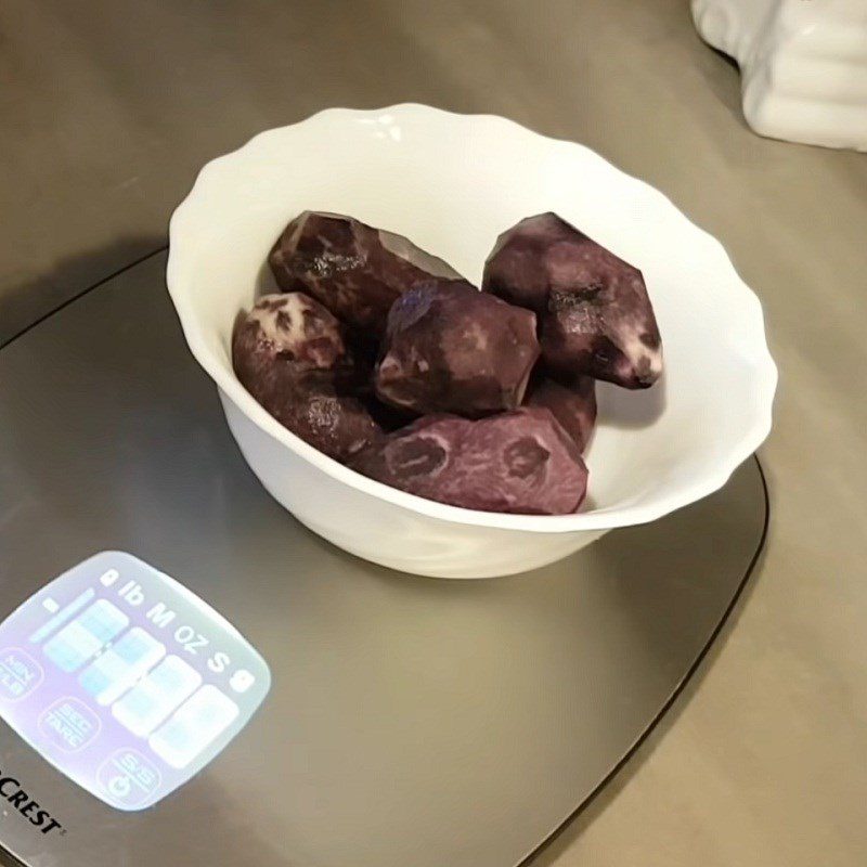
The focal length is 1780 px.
Which is closest to the camera between the white ceramic bowl and the peeled taro piece at pixel (x=482, y=462)? Reply in plain English.
Answer:
Of the white ceramic bowl and the peeled taro piece at pixel (x=482, y=462), the shallower in depth is the peeled taro piece.
What's the z-distance of pixel (x=835, y=1) from the camera? Reply in plain English.
Answer:
The scene depth at pixel (x=835, y=1) is 68.9 centimetres.
distance camera pixel (x=286, y=362)
Reply in plain English.
Answer:
In this image, the depth of pixel (x=286, y=362) is roughly 49.8 centimetres.
